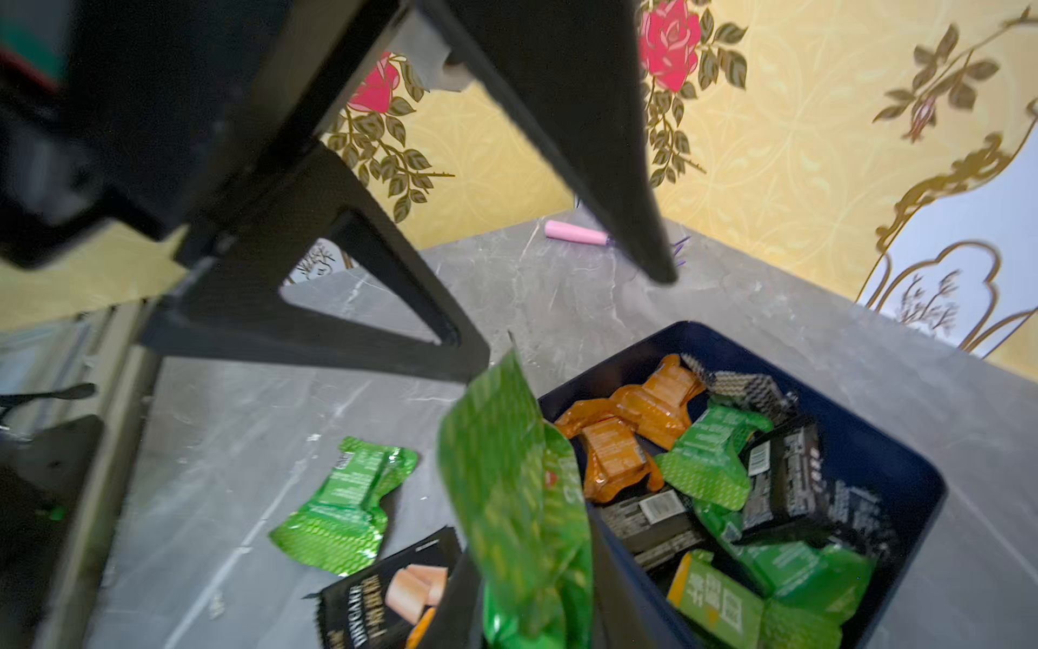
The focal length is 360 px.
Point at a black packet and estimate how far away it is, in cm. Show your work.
Pixel: (787, 503)
Edges: (781, 426), (786, 541)
Size in pixels = sqrt((786 - 781)**2 + (541 - 426)**2) = 115 px
Real size ~ 6.7 cm
Distance from the camera = focal length * real size / size in pixels = 360 * 6.7 / 115 = 21.0 cm
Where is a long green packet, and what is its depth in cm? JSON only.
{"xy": [330, 535], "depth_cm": 22.8}
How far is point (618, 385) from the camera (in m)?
0.310
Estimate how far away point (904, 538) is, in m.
0.201
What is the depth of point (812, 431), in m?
0.236
